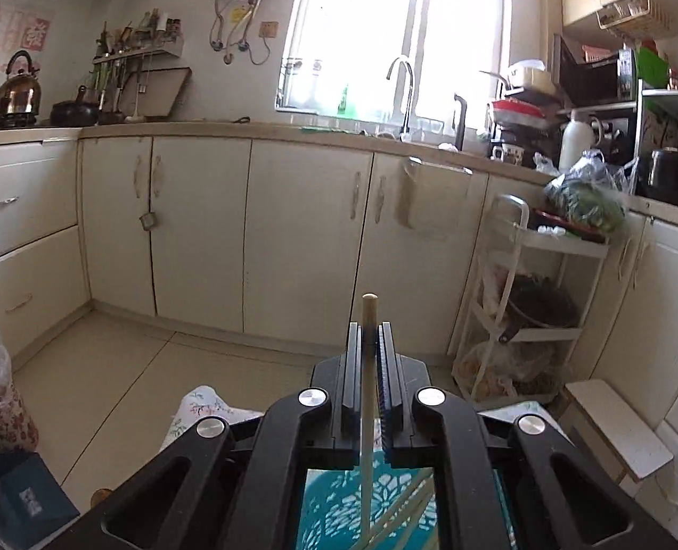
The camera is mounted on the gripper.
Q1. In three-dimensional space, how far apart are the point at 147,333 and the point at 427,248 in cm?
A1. About 109.2 cm.

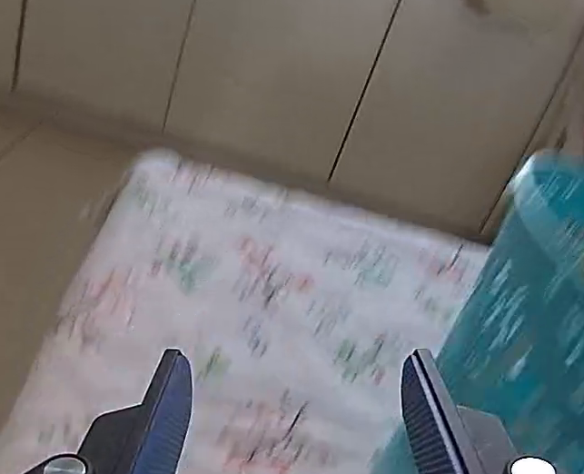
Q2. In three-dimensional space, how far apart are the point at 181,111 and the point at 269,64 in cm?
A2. About 21.4 cm.

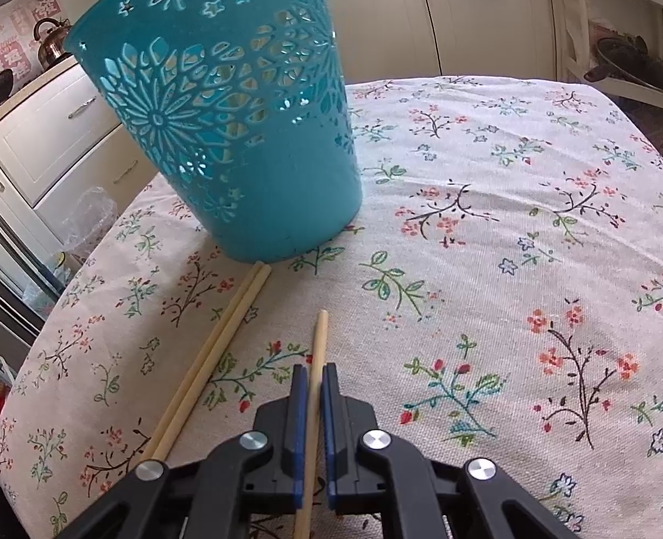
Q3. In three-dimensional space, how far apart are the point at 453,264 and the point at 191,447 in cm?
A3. About 14.4 cm.

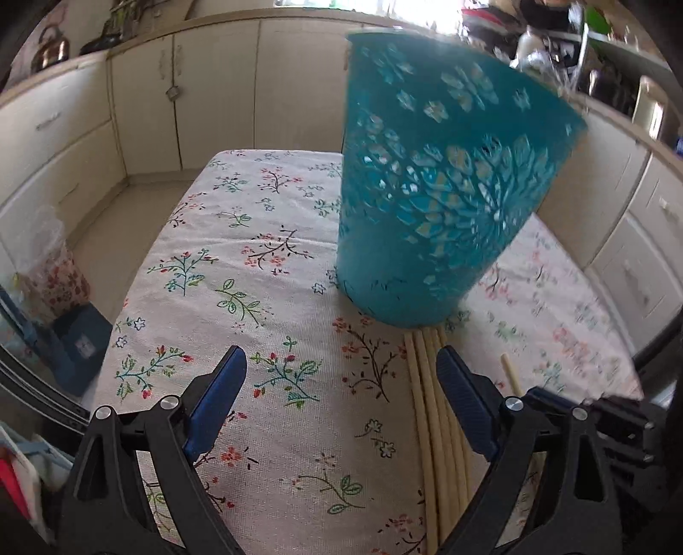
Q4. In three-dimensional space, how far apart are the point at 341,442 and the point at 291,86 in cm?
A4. About 105.6 cm.

